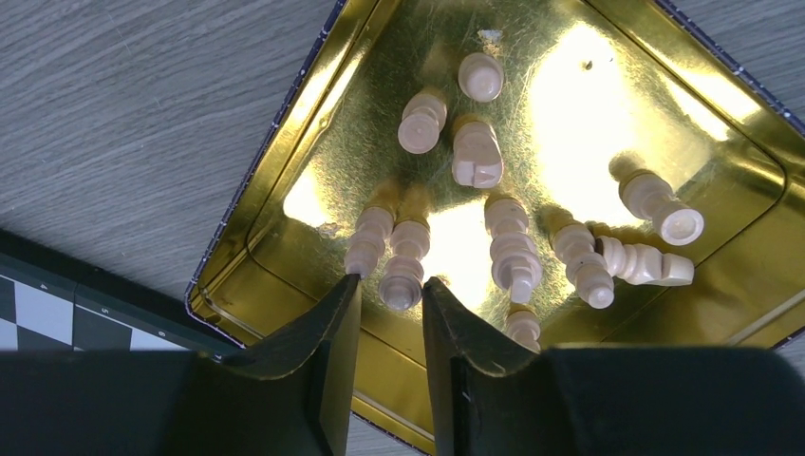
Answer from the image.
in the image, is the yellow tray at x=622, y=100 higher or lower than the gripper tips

higher

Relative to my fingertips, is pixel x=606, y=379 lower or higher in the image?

lower

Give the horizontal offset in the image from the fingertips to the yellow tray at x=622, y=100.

0.086 meters right

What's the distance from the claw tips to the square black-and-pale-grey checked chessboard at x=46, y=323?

0.208 meters

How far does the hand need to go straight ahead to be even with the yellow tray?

0.051 meters

